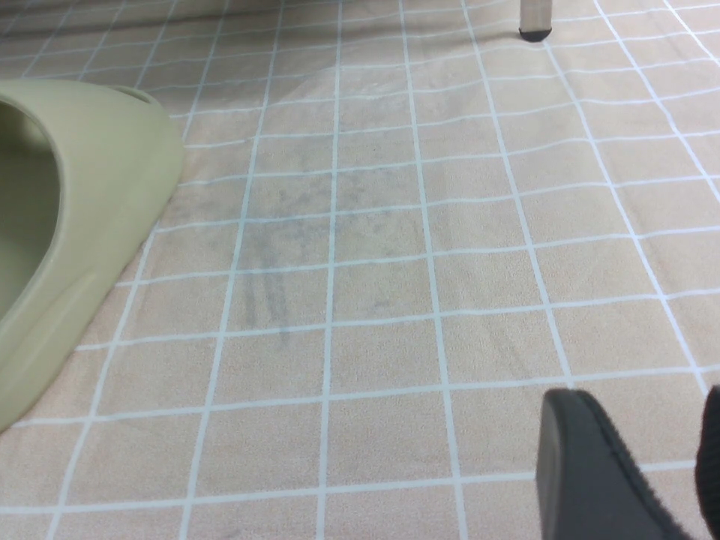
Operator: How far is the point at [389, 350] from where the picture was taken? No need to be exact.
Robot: The camera is 33 cm from the point at [389, 350].
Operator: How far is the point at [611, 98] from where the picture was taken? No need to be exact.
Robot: The camera is 48 cm from the point at [611, 98].
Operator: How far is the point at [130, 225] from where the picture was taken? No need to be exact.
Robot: The camera is 38 cm from the point at [130, 225].
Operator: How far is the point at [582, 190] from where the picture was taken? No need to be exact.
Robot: The camera is 41 cm from the point at [582, 190].
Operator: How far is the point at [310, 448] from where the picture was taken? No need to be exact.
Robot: The camera is 30 cm from the point at [310, 448].
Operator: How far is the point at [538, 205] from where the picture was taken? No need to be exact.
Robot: The camera is 40 cm from the point at [538, 205].
